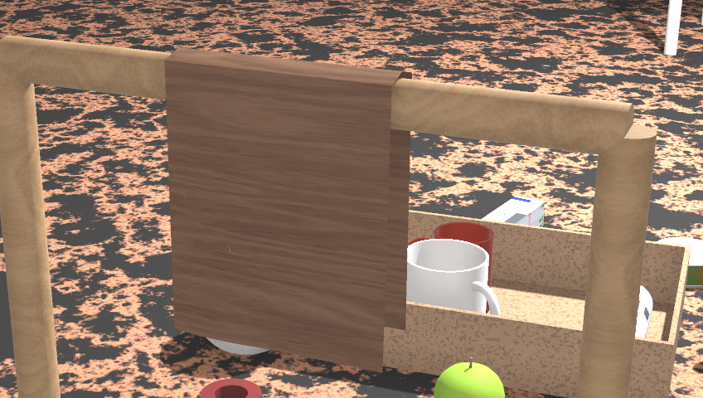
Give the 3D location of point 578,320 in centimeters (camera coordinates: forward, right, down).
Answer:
(129.7, 25.5, 13.7)

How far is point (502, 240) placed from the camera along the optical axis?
4.542ft

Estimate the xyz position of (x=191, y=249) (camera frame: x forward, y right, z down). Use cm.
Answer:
(67.1, -9.3, 3.0)

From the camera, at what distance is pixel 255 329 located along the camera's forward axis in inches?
26.35

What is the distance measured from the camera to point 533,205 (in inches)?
61.02

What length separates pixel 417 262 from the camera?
4.111 feet

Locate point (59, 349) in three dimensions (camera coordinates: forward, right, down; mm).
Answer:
(1223, -310, 160)

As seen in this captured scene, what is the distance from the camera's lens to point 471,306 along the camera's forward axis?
1.194 m

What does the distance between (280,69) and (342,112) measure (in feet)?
0.140

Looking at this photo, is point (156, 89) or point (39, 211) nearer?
point (156, 89)

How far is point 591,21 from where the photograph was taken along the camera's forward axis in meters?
2.920

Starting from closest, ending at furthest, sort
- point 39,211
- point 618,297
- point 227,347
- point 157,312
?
point 618,297, point 39,211, point 227,347, point 157,312

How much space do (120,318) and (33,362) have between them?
0.541 metres

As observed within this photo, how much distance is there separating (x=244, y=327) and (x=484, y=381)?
0.435 meters

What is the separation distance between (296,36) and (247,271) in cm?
209.5

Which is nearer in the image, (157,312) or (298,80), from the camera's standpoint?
(298,80)

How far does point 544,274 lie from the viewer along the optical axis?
1.381m

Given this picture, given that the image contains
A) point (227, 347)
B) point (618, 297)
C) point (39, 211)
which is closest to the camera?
point (618, 297)

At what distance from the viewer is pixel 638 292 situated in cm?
59.1

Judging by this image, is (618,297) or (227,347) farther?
(227,347)

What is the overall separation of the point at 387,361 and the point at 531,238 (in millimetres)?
279

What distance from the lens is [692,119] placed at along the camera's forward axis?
2084 millimetres

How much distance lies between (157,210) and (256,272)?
986 millimetres
